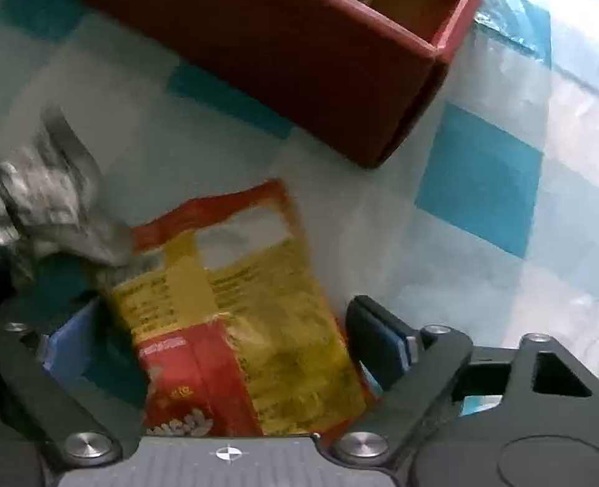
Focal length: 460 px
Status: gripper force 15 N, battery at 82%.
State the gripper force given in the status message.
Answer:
The gripper force is 15 N.
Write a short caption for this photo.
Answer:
Gripper reaching around a colorful packet
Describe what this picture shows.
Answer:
A gripper's two jaws are positioned on either side of a red and yellow packet on a blue and white checked covering, with a crumpled silvery item to the left and a dark red box at the top.
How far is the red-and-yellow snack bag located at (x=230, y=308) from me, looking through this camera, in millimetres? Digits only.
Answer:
130
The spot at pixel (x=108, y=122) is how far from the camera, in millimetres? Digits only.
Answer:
153
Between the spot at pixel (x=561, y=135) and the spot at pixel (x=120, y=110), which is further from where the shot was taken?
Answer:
spot at pixel (x=561, y=135)
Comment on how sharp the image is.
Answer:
The image is somewhat soft, with some blur on the packet and the silvery item.
